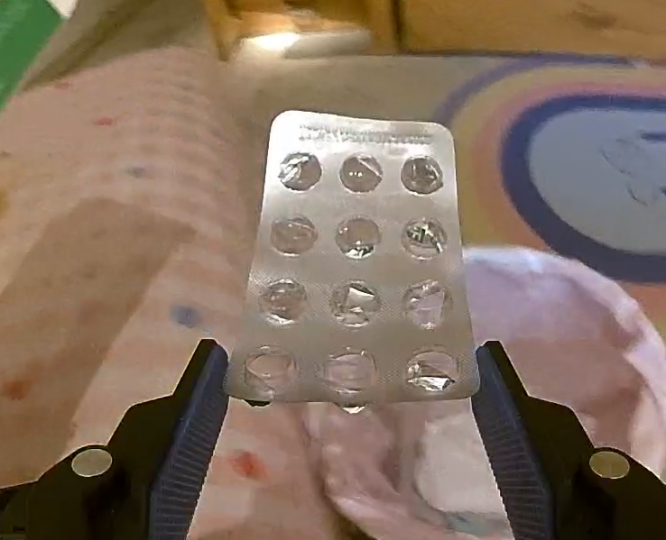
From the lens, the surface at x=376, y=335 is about 0.130m away.
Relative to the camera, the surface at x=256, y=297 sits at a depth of 0.138m.
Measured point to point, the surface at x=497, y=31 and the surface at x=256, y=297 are 1.276m apart.
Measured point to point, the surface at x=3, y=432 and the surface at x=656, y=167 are 1.048m apart.
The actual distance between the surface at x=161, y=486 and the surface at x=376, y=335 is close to 0.066m.
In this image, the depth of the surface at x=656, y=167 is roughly 0.898m.
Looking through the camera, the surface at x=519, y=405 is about 0.094m away.
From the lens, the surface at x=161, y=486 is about 0.078m away.
